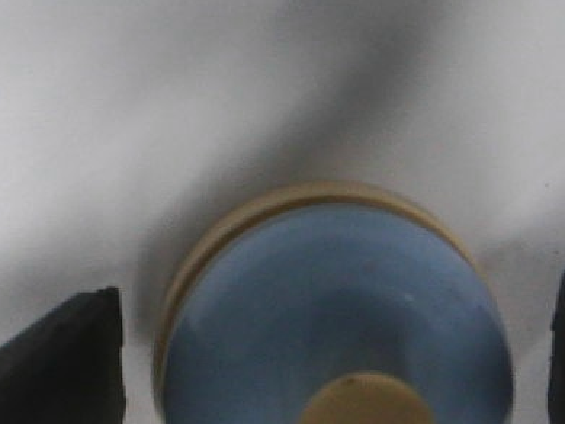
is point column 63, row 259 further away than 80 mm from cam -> Yes
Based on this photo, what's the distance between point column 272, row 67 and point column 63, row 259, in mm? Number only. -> 52
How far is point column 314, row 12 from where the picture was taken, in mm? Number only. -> 130
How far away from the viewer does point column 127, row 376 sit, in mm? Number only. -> 138
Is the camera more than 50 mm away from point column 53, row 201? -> Yes
